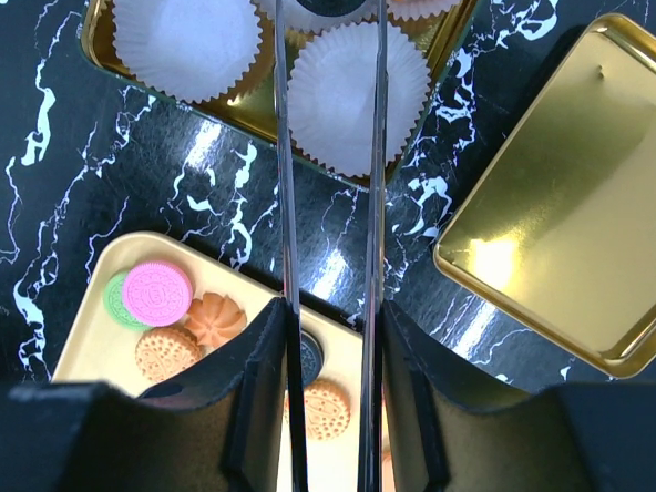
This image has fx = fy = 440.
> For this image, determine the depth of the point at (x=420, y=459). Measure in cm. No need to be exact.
7 centimeters
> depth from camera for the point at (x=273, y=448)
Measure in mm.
104 millimeters
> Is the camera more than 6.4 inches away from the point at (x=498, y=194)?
yes
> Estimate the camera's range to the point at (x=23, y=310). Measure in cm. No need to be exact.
31 centimeters
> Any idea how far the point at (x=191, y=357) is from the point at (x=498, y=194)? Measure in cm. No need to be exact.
23 centimeters
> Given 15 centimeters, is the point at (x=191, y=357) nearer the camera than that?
no
